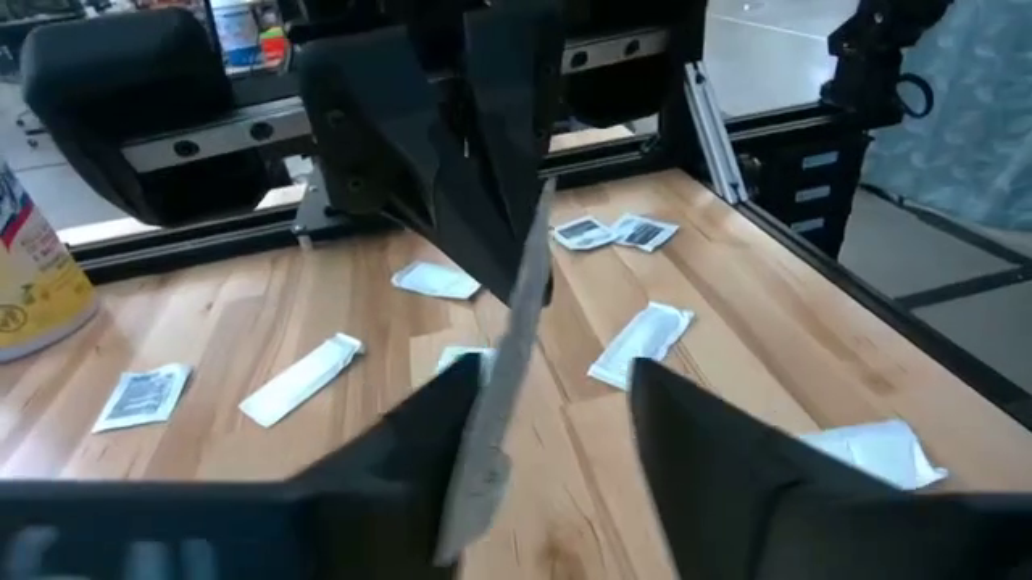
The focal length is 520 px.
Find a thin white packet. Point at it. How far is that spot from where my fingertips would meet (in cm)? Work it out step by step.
Where the fingertips would meet: at (568, 386), depth ≈ 11.0 cm
Thin white packet: at (270, 403), depth ≈ 35.5 cm
Forward = object depth - fingertip depth = 35.5 - 11.0 = 24.5 cm
Right of the fingertips ≈ -18.1 cm
Down from the fingertips ≈ 5.5 cm
Distance = √(forward² + right² + down²) = √(24.5² + (-18.1)² + 5.5²) = 31.0 cm
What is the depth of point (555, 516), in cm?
26.1
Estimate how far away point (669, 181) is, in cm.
59.1
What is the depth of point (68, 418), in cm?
36.8
